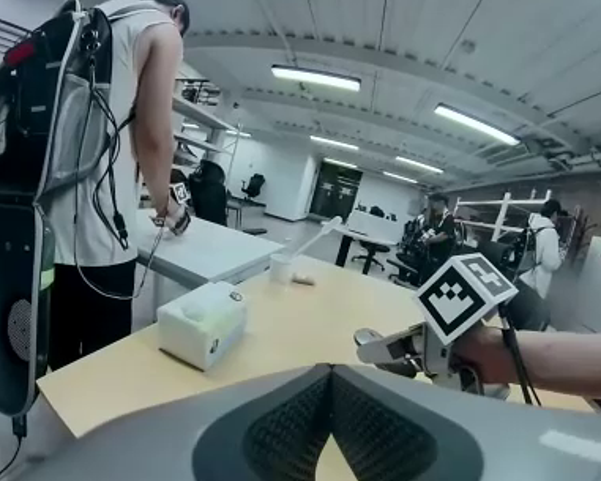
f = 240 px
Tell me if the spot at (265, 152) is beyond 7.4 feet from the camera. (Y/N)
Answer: Y
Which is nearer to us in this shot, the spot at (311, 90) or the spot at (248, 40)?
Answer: the spot at (248, 40)
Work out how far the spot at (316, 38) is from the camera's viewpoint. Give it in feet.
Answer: 7.5 feet
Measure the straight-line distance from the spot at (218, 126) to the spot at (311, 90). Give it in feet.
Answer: 5.3 feet
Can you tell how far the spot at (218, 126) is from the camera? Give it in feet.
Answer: 12.0 feet
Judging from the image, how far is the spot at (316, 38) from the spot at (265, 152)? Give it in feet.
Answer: 9.1 feet
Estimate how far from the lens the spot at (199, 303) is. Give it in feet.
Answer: 1.1 feet
